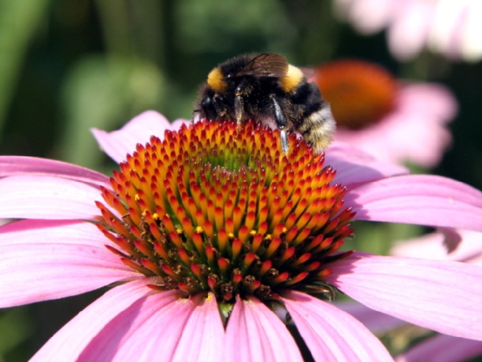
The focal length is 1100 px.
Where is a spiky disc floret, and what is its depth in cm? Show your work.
Position in the image: (226, 212)
Opposite edges: (99, 202), (348, 226)
Apparent size = sqrt((348 - 99)^2 + (226 - 202)^2) = 250 px
Real size ≈ 3.3 cm
Distance from the camera = focal length * real size / apparent size = 1100 * 3.3 / 250 = 14.5 cm
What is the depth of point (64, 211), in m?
0.151
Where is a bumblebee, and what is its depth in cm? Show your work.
Position in the image: (268, 98)
Opposite edges: (207, 78), (334, 123)
Apparent size = sqrt((334 - 207)^2 + (123 - 78)^2) = 135 px
Real size ≈ 2.0 cm
Distance from the camera = focal length * real size / apparent size = 1100 * 2.0 / 135 = 16.3 cm
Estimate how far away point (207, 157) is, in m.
0.153
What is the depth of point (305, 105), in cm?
16.6
